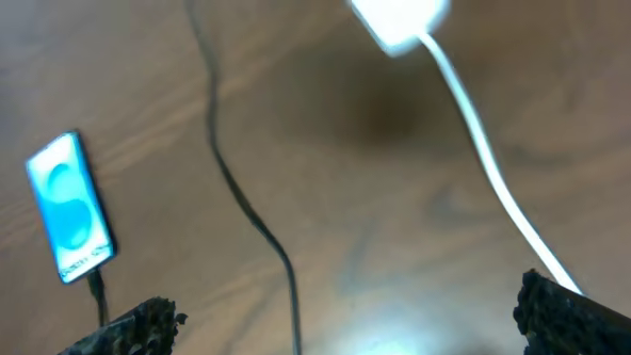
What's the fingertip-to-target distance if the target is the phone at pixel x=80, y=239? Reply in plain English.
From the fingertips, the distance to the phone at pixel x=80, y=239 comes to 0.375m.
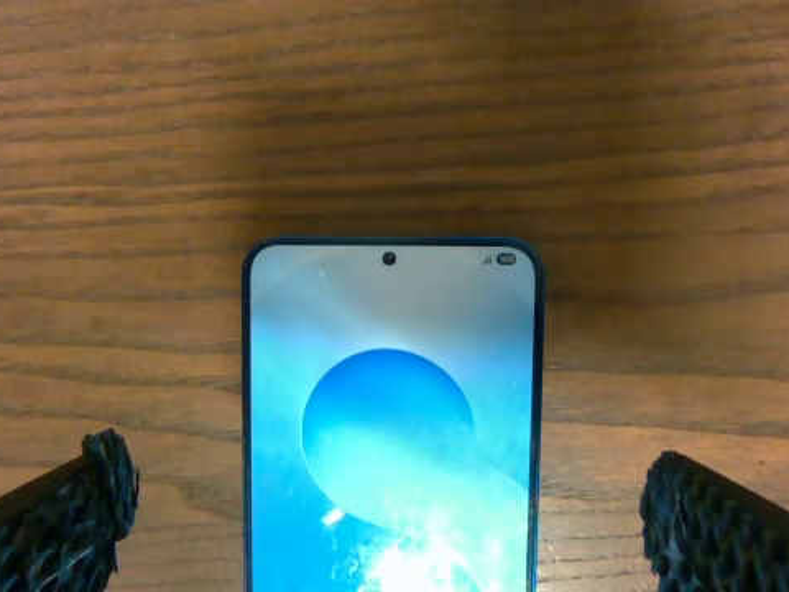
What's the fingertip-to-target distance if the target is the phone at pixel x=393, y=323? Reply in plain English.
From the fingertips, the distance to the phone at pixel x=393, y=323 comes to 0.045m.
